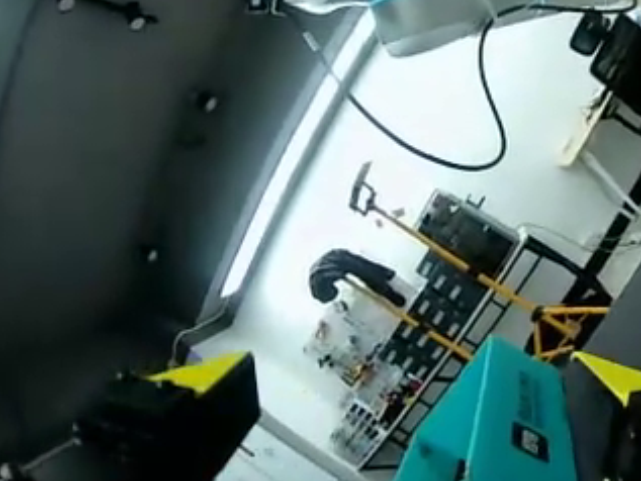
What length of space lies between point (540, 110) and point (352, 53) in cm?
147.5

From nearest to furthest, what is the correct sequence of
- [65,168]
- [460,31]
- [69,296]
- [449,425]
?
1. [460,31]
2. [449,425]
3. [65,168]
4. [69,296]

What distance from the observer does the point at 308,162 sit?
3.574m

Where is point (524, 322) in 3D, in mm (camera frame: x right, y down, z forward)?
(1584, 674, 3049)

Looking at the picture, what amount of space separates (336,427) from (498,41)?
3.464m

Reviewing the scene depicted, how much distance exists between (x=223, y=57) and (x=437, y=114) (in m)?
1.803

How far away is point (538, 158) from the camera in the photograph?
2.769 metres

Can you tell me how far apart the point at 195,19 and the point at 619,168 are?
3383 mm

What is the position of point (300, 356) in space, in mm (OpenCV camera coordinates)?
(-216, 1098, 3956)

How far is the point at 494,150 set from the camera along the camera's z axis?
2894 mm

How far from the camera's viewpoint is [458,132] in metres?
2.985

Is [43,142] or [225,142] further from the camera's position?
[225,142]

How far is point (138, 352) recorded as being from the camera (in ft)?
11.287

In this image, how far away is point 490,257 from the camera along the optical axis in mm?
2681

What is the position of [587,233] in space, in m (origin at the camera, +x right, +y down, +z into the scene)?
(1.970, -0.029, 2.729)

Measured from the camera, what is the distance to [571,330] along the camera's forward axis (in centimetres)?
229.3

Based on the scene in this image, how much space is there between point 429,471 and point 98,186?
291.3cm

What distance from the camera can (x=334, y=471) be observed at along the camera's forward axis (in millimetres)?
3096

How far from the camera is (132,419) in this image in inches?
2.75

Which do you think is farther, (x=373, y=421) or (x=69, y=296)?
(x=373, y=421)

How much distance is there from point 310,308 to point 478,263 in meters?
1.638

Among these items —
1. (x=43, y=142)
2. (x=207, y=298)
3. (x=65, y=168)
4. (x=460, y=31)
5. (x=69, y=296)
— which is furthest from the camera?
(x=207, y=298)

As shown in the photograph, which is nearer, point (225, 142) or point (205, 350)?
point (225, 142)
